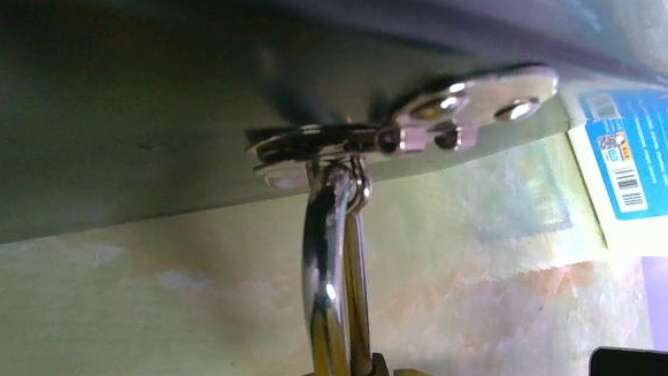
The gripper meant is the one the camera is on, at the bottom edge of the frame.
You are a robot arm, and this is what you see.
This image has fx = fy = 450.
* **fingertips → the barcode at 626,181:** 14.2 in
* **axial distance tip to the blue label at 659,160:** 10.3 in
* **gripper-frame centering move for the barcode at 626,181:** Right 8.6 in, down 3.0 in
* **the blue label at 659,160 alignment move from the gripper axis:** Right 9.1 in, down 2.1 in
